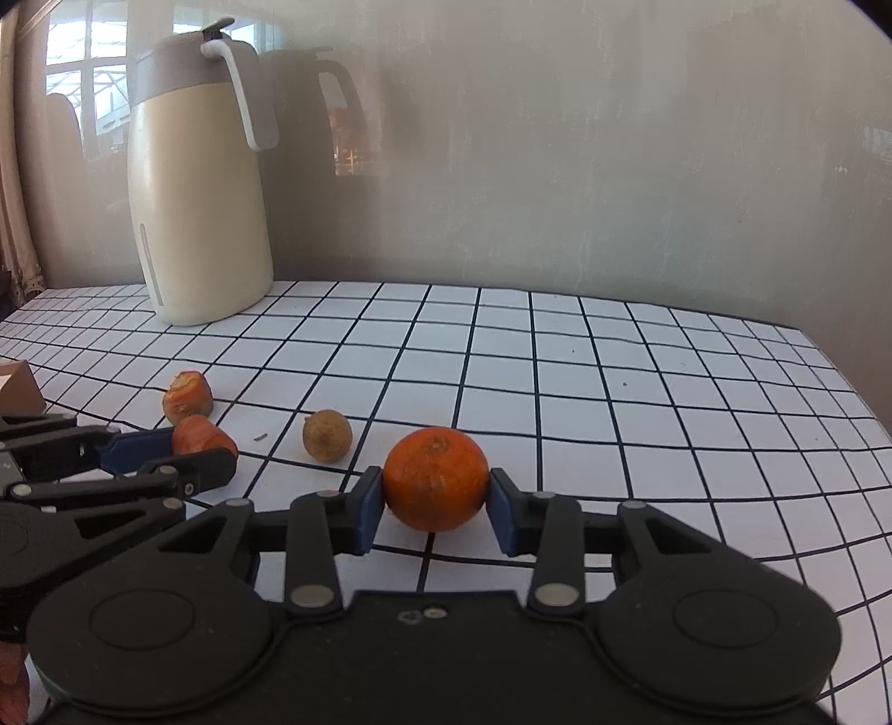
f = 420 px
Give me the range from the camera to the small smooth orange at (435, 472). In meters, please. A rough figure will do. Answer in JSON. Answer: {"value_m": 0.13}
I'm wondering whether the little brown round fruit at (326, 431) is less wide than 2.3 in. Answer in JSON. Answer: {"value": true}
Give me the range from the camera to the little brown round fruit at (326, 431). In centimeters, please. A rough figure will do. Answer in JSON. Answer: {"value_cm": 20}
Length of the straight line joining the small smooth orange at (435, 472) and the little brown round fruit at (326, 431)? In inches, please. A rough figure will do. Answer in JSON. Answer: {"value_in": 3}
